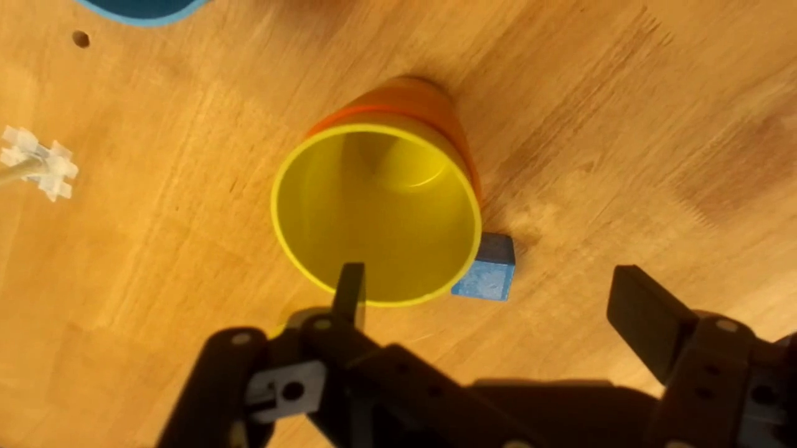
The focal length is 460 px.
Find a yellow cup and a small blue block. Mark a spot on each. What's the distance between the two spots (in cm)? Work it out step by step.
Yellow cup: at (375, 204), depth ≈ 24.1 cm
Small blue block: at (485, 284), depth ≈ 26.7 cm
Offset across the image ≈ 7.8 cm
Depth offset = 26.7 − 24.1 = 2.6 cm
Straight-line distance = √(offset across the image² + depth offset²) = √(7.8² + 2.6²) = 8.2 cm
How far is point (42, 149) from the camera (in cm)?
29.4
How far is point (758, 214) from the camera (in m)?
0.25
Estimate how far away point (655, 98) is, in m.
0.23
